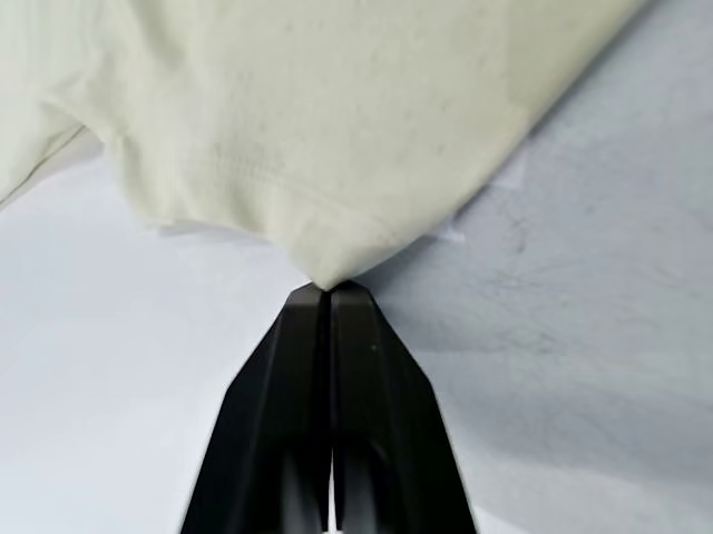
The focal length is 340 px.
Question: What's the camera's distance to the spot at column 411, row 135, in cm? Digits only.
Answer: 7.3

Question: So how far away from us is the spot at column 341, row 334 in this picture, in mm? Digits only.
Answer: 68

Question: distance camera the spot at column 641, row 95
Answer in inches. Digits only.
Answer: 2.5

